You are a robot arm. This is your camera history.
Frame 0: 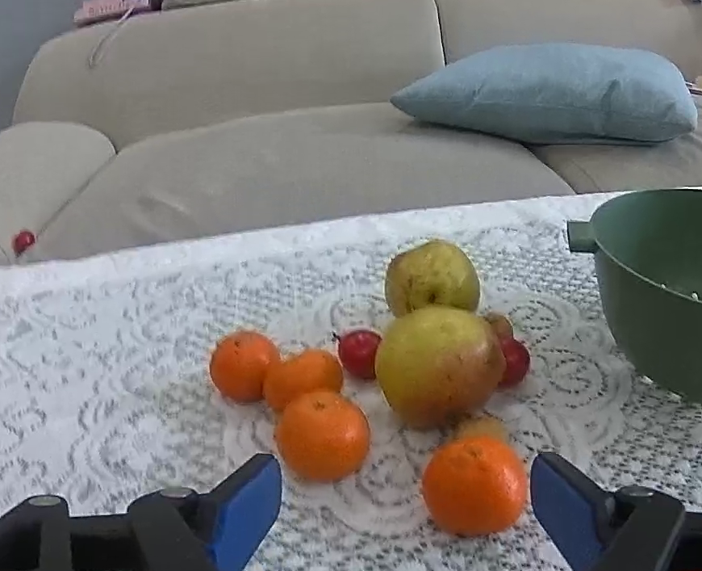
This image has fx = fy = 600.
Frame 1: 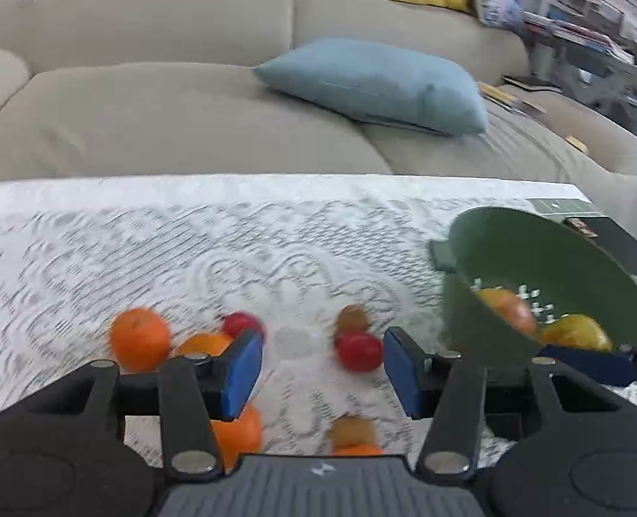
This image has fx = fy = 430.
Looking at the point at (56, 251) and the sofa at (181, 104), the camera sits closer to the point at (56, 251).
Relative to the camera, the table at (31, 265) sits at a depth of 329 mm.
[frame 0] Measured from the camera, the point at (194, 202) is 735 mm away.
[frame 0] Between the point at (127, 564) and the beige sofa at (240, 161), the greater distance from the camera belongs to the beige sofa at (240, 161).
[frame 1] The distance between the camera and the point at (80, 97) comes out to 674 mm.
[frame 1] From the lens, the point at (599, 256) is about 360 mm away.
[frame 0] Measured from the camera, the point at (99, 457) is 326 mm away.
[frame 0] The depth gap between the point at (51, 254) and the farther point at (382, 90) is 589 mm.
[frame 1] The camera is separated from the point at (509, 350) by 254 mm.
